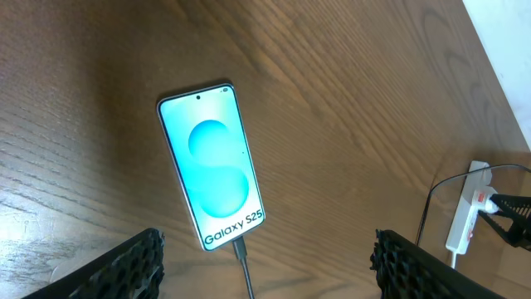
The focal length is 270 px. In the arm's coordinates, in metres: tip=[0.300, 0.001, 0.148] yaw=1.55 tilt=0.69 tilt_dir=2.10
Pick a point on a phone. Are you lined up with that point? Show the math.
Phone: at (197, 113)
Where the gripper would land if lowered vertically: (156, 171)
Gap right in the picture ≈ 0.033 m
Gap up in the picture ≈ 0.048 m
Picture right, in the arm's axes = (cos(yaw), sin(yaw)) = (cos(1.55), sin(1.55)) = (0.021, 1.000)
Picture up, in the arm's axes = (-sin(yaw), cos(yaw)) = (-1.000, 0.021)
Move = gap right × picture right + gap up × picture up = 0.033 × (0.021, 1.000) + 0.048 × (-1.000, 0.021) = (-0.047, 0.034) m
New position = tip + move = (0.300, 0.001) + (-0.047, 0.034) = (0.253, 0.035) m
Length of the move = √((-0.047)² + 0.034²) = 0.058 m
Lined up (within 0.02 m)? 0.058 ≥ 0.02, so no
